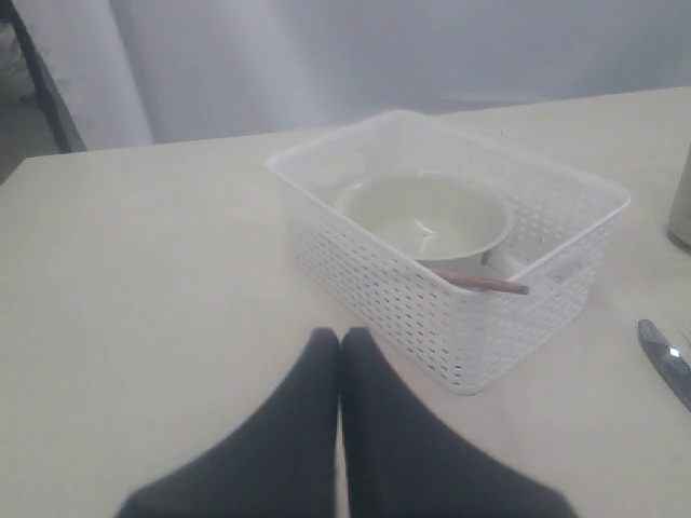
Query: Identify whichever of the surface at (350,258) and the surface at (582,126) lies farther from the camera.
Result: The surface at (582,126).
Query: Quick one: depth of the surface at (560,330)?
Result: 14.3 inches.
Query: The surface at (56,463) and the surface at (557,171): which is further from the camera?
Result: The surface at (557,171).
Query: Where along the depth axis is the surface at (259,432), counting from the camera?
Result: 2.9 inches.
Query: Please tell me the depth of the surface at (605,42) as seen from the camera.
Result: 37.0 inches.
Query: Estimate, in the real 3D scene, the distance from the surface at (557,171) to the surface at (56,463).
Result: 14.4 inches.
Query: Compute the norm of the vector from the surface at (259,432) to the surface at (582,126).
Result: 25.3 inches.
